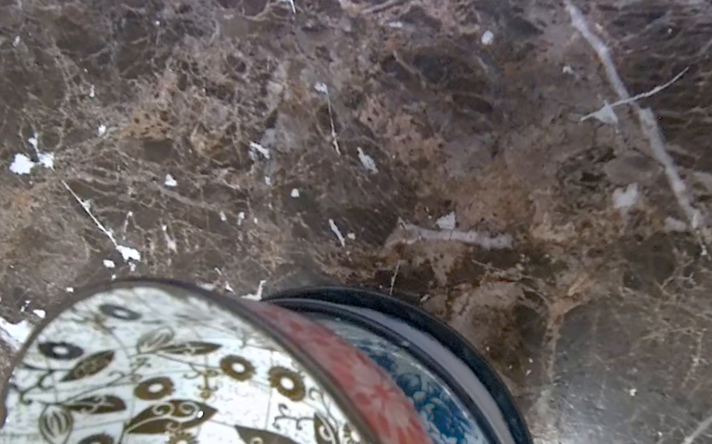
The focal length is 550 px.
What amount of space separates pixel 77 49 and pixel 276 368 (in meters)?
0.161

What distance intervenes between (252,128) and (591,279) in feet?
0.442

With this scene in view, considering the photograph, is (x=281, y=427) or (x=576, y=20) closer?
(x=281, y=427)

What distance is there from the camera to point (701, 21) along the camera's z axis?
0.166 meters

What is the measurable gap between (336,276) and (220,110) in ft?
0.236

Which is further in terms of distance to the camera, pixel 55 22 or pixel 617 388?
pixel 55 22

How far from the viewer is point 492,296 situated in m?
0.190

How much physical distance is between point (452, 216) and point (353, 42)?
0.066 m

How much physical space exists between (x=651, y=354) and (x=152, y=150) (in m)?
0.201

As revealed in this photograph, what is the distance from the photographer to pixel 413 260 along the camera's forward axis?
20.0 cm

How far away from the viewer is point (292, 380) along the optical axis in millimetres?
145

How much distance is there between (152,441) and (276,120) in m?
0.115

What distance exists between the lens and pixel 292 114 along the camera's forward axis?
0.215 m

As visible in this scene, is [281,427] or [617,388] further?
[617,388]

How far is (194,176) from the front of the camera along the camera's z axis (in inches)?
9.04

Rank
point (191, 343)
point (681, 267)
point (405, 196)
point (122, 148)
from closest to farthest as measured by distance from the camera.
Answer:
1. point (191, 343)
2. point (681, 267)
3. point (405, 196)
4. point (122, 148)

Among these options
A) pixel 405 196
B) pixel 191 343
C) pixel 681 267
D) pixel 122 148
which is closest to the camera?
pixel 191 343

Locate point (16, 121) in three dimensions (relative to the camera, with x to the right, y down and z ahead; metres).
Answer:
(-0.133, -0.034, 0.257)

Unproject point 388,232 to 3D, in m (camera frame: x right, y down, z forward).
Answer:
(0.013, 0.004, 0.203)

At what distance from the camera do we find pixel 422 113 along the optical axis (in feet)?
0.650

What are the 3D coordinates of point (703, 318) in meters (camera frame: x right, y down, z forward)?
(0.117, 0.030, 0.165)

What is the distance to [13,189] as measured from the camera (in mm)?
260

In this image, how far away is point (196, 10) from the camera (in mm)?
227
